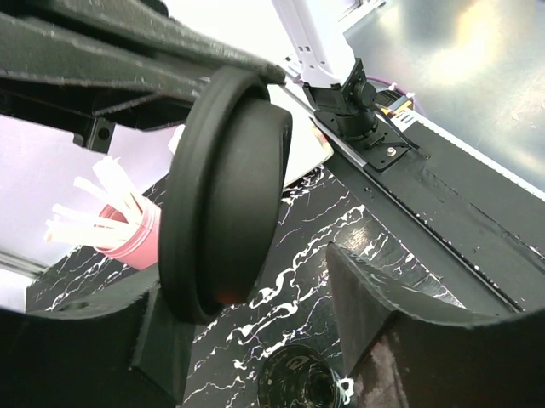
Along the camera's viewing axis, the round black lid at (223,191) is 9.3cm out.
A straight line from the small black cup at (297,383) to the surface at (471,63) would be 57.4cm long.
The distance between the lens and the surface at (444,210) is 45.5cm.
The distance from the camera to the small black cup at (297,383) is 42.8cm.
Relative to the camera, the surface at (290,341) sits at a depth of 45.9cm.
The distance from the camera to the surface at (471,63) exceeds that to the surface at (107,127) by 39.2cm.
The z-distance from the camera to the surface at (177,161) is 8.9cm.
